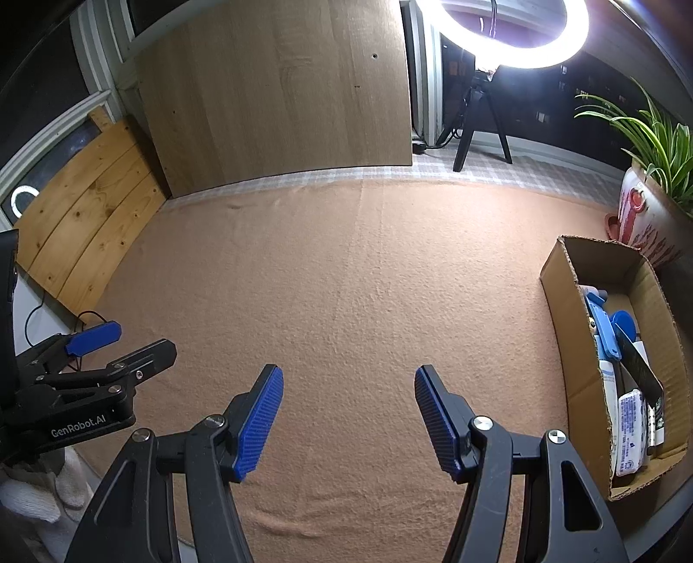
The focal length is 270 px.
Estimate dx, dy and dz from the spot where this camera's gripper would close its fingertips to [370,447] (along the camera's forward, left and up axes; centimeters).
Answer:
(6.6, -1.8, -8.4)

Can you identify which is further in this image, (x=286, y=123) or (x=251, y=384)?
(x=286, y=123)

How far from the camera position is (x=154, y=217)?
1.621 ft

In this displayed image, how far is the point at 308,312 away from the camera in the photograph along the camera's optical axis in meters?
0.279

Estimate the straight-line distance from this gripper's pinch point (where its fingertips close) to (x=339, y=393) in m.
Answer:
0.107

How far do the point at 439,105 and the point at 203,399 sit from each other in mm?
614

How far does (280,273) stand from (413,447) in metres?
0.239

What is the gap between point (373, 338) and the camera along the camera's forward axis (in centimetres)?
25.2

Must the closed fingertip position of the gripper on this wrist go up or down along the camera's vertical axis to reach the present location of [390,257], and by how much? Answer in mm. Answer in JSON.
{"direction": "up", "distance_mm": 86}

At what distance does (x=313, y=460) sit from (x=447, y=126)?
1.954 feet

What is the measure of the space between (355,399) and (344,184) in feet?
1.090

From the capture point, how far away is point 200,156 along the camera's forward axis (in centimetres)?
44.8

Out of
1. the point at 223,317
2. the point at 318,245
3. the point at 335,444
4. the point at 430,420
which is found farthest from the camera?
the point at 318,245

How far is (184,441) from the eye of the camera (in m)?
0.063

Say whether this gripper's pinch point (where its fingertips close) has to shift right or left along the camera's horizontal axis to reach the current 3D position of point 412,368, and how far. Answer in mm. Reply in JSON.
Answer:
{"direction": "right", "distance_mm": 56}

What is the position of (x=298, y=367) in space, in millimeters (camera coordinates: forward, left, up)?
(246, 47, -64)

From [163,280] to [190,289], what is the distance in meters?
0.080

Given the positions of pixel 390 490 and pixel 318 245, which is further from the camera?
pixel 318 245

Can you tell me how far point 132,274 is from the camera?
0.385 m

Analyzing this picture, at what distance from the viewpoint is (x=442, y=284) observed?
274 millimetres

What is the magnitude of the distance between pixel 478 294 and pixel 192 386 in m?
0.325

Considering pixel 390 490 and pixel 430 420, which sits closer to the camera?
pixel 430 420

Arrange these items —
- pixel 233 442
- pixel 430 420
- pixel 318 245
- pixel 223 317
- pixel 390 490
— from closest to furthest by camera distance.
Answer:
pixel 233 442 < pixel 430 420 < pixel 390 490 < pixel 223 317 < pixel 318 245

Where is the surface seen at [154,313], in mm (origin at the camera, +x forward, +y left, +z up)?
(317, 282, -20)

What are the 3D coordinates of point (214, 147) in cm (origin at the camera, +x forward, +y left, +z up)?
(43.3, 27.3, 31.0)

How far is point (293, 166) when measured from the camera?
45.7cm

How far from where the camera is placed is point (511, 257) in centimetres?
28.1
